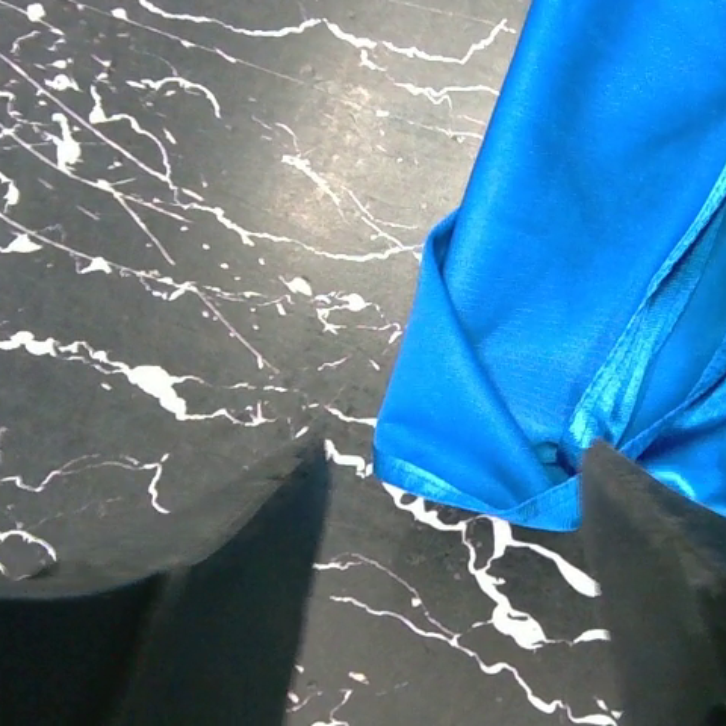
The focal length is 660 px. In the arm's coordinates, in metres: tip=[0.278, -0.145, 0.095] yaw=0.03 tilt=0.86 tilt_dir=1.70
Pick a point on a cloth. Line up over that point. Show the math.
Cloth: at (604, 263)
Going straight down, the gripper lands at: (473, 421)
Error right in the picture ~ 0.042 m
Error up in the picture ~ 0.051 m
Picture right, in the arm's axes = (cos(yaw), sin(yaw)) = (cos(0.03), sin(0.03)) = (1.000, 0.030)
Picture up, in the arm's axes = (-sin(yaw), cos(yaw)) = (-0.030, 1.000)
Move = error right * picture right + error up * picture up = 0.042 * (1.000, 0.030) + 0.051 * (-0.030, 1.000) = (0.040, 0.052) m
Target = tip + move = (0.278, -0.145) + (0.040, 0.052) = (0.318, -0.093) m
Distance to move = sqrt(0.040**2 + 0.052**2) = 0.066 m
Lined up already (within 0.02 m)? 0.066 >= 0.02, so no
